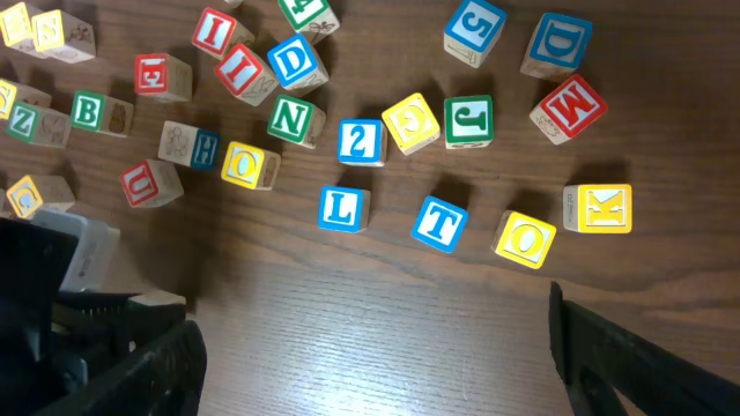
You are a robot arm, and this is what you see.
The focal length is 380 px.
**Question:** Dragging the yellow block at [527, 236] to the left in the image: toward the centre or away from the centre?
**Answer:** toward the centre

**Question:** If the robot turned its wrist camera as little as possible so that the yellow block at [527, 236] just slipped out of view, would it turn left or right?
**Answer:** left

